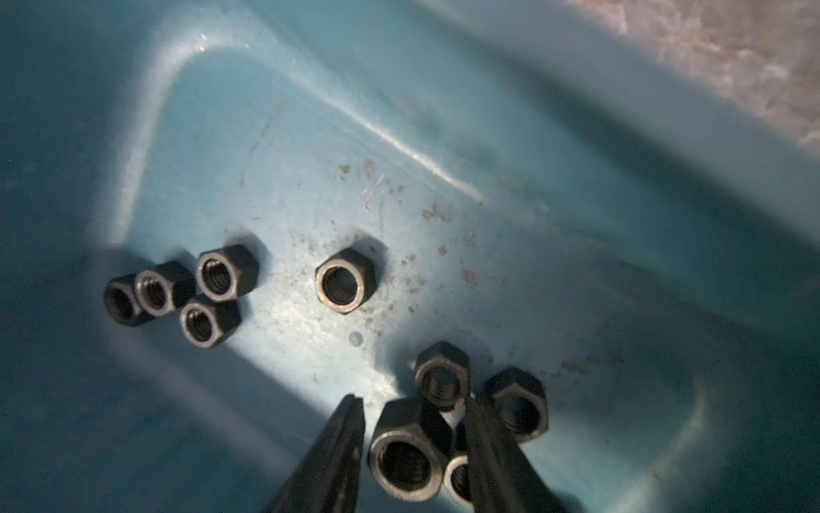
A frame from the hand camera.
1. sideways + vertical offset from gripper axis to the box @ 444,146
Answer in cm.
Move the gripper 0.9 cm to the right and 7.6 cm up.
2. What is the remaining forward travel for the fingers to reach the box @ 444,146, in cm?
Approximately 2.7 cm.
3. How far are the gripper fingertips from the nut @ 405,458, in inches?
Around 0.5 in, I'd say.
